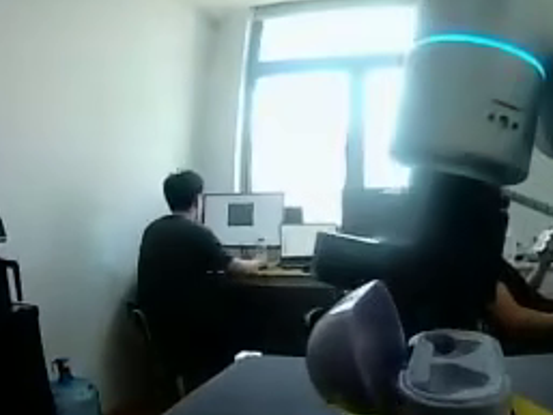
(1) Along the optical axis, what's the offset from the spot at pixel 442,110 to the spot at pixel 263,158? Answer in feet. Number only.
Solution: 9.7
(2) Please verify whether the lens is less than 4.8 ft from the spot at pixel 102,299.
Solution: Nope
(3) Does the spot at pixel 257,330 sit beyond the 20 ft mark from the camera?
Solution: Nope
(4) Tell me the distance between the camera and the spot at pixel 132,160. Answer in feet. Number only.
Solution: 8.4
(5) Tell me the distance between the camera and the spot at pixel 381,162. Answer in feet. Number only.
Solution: 9.6
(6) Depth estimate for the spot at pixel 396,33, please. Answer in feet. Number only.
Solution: 9.4
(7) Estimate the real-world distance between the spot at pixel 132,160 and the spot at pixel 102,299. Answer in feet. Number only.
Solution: 2.6
